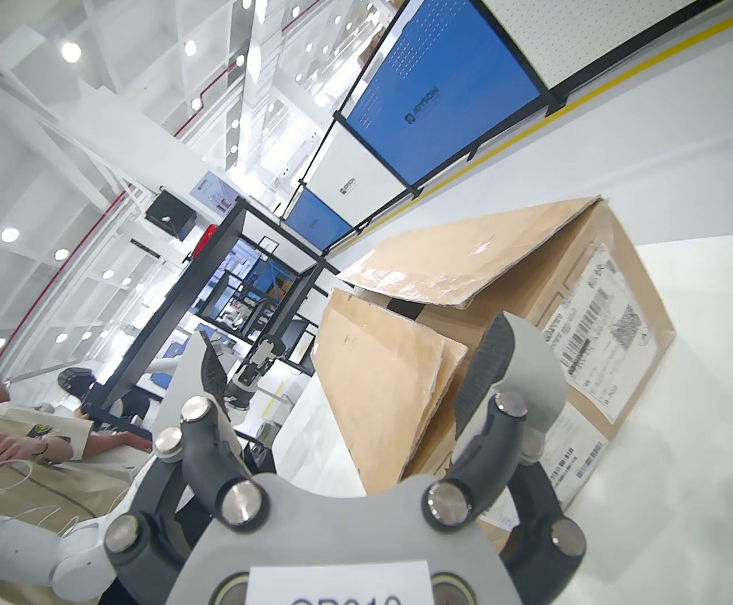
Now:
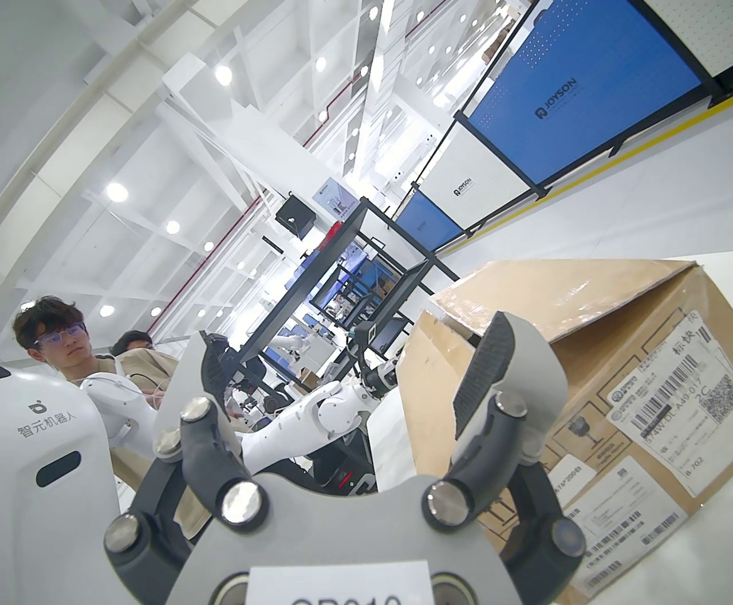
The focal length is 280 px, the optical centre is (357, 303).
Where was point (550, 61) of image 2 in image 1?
[417, 69]
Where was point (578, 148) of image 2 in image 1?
[444, 151]
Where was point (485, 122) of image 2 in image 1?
[362, 124]
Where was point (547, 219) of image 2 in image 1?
[424, 215]
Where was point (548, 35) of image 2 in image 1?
[414, 43]
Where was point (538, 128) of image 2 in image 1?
[408, 132]
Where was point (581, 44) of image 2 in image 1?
[443, 56]
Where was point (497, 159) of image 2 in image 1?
[378, 160]
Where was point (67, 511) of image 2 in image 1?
out of view
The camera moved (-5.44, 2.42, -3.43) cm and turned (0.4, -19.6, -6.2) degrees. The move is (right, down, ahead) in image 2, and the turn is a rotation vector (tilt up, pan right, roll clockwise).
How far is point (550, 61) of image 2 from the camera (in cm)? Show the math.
Same point in image 1: (417, 69)
Lens distortion: too large to triangulate
Estimated depth ≈ 167.1 cm
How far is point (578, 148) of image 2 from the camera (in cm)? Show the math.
Same point in image 1: (444, 151)
Lens distortion: too large to triangulate
Estimated depth ≈ 204.1 cm
